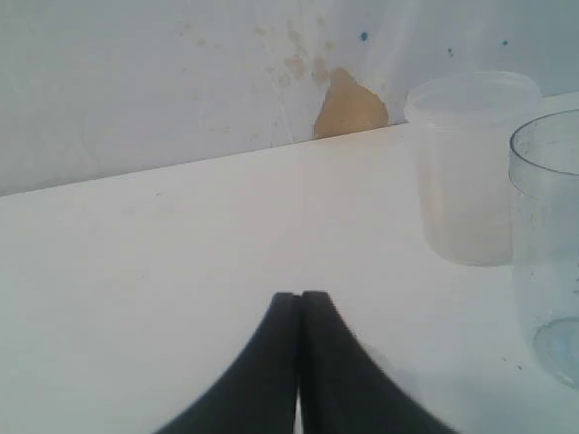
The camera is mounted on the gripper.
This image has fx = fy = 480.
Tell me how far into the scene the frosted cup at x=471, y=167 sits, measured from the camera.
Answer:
35.7 cm
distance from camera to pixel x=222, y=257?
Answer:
49.0 cm
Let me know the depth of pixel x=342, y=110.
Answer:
67.1 cm
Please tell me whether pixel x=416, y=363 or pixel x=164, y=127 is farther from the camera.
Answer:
pixel x=164, y=127
